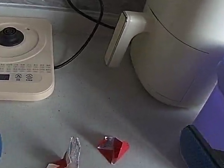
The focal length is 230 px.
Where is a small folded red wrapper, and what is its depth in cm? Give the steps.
Position in the image: (113, 149)
Endpoints: (103, 156), (120, 140)
Apparent span = sqrt((120 - 103)**2 + (156 - 140)**2) = 23 px
Real span ~ 3.3 cm
Distance from the camera = focal length * real span / apparent span = 230 * 3.3 / 23 = 33.0 cm
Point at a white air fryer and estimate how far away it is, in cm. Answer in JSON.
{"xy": [202, 26], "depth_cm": 29.5}
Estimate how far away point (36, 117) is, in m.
0.338
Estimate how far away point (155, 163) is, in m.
0.310
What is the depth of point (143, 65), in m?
0.412
